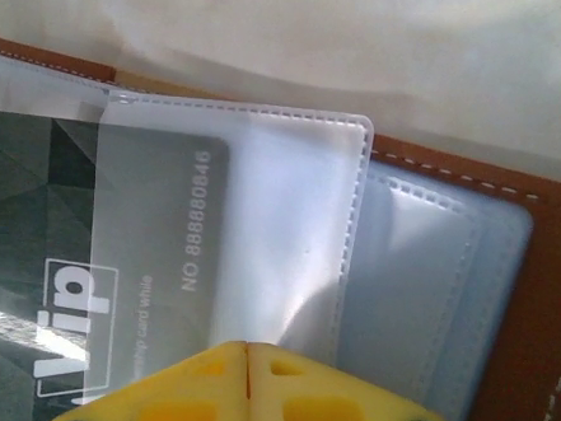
Lateral shift needed to align the end effector with the black card near (14, 188) (centimeters)? Reply in plain English. The lateral move that lines the hand up with the black card near (14, 188) is 4.5 centimeters to the left.
how far up or down should you move the gripper, in its own frame, to line up on the black card near (14, 188) (centimeters)? Reply in plain English. In the tool frame, the up-or-down offset from the tool line to the black card near (14, 188) is 2.9 centimeters up.
How far forward of the tool tip is the black card near (14, 188), along the tool axis (centimeters)? Reply in plain English. The forward offset of the black card near (14, 188) from the gripper's fingertips along the gripper's pointing direction is 1.8 centimeters.
